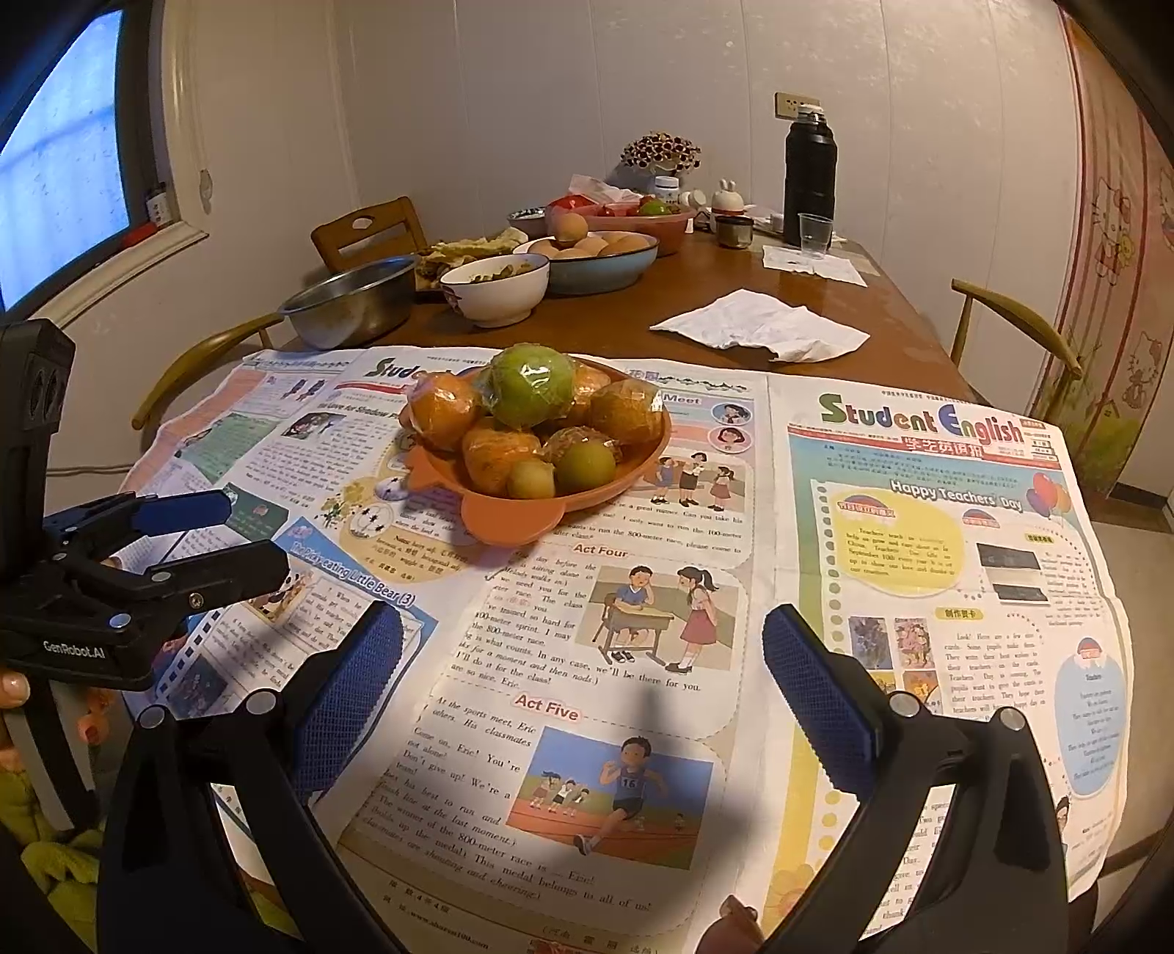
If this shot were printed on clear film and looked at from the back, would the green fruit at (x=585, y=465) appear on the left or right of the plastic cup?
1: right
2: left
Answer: 1
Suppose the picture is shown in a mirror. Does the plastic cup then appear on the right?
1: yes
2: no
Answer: 2
